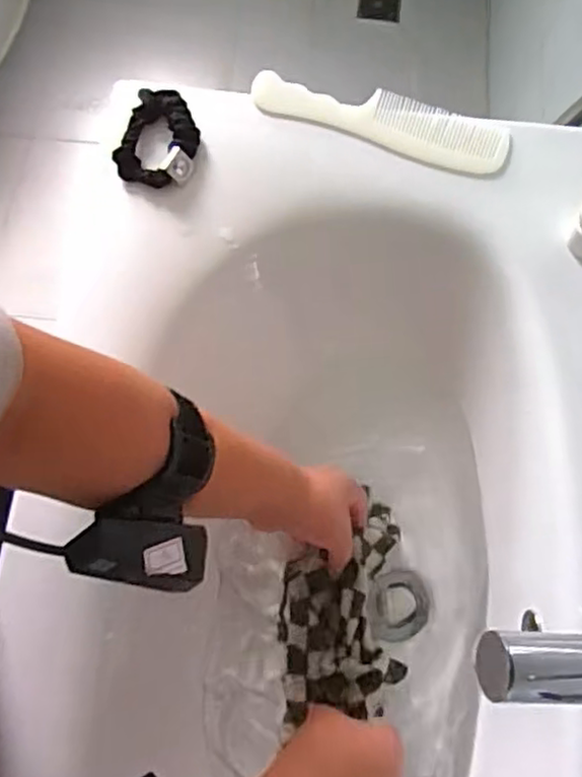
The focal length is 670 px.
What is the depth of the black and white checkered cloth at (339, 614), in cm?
54.3
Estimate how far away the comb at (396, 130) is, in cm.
55.9
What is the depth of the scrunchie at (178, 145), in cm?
53.1
